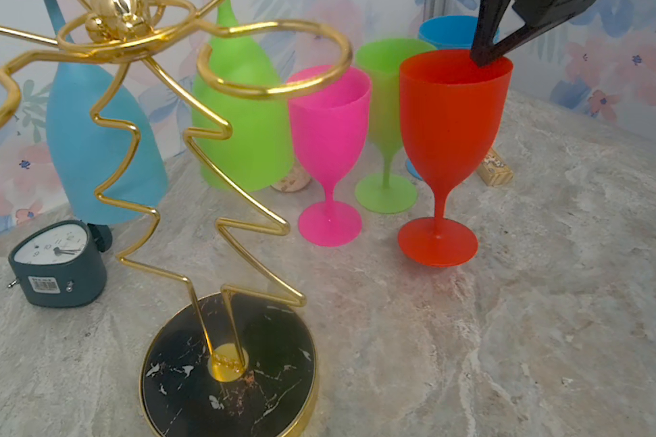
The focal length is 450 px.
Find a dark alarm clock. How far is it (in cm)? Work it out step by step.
Pixel: (55, 263)
Edges: (60, 222), (60, 306)
Apparent size = 306 − 222 = 84 px
Real size ≈ 8.8 cm
Distance = focal length × real size ÷ apparent size = 450 × 8.8 ÷ 84 = 47.1 cm
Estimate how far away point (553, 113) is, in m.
0.652
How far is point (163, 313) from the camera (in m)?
0.468
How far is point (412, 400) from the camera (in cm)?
37.2
